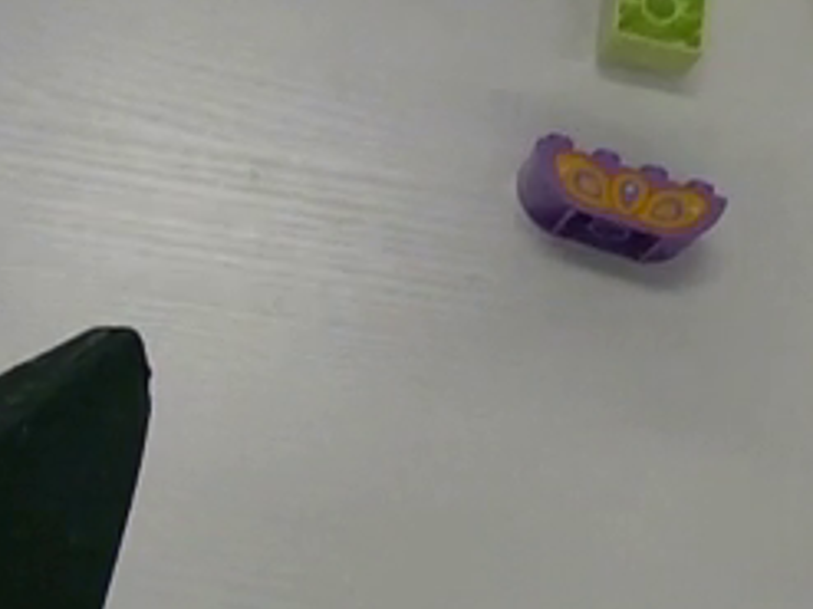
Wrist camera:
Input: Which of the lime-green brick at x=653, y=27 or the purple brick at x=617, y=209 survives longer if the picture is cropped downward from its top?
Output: the purple brick
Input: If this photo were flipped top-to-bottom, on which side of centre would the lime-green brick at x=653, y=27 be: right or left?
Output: right
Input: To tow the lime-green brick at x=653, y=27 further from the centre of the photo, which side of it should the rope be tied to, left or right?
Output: right
